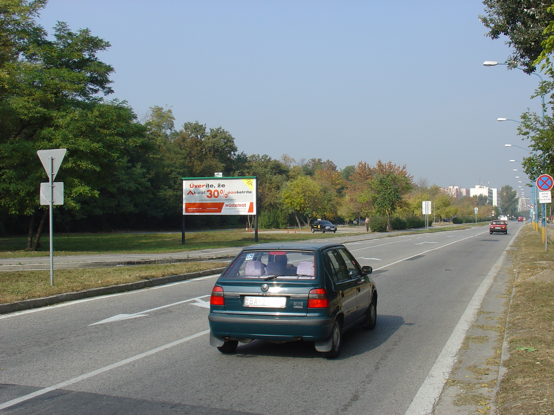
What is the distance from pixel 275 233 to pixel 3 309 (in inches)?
1714

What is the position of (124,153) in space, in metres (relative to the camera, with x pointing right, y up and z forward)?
(-9.56, 3.42, 30.45)

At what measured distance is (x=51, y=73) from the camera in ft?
86.6

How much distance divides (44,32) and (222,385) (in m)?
32.3

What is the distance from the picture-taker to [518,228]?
246 feet

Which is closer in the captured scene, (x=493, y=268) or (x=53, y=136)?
(x=493, y=268)

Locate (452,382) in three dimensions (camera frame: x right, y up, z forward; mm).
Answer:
(1874, -1871, 5164)

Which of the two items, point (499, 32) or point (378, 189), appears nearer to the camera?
point (499, 32)

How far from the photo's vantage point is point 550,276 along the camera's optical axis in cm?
1254

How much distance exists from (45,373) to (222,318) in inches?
80.9

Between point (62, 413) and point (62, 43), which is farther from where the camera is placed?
point (62, 43)

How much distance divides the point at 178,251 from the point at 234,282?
19.9 m

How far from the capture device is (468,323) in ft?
27.2

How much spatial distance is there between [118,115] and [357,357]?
25.8m

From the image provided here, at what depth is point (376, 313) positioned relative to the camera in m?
8.39

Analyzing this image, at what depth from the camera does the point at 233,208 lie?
32.7 m

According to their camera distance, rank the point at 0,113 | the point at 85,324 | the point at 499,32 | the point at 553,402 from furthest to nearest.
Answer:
the point at 0,113 → the point at 499,32 → the point at 85,324 → the point at 553,402

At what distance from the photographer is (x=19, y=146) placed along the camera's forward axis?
24.5 meters

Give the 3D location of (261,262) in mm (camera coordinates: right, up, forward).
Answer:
(-200, -708, 6234)

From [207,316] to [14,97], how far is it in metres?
22.7

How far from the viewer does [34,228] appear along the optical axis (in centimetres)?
4941

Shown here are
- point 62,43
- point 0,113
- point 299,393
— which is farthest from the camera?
point 62,43

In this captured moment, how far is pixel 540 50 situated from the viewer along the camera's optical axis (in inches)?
563
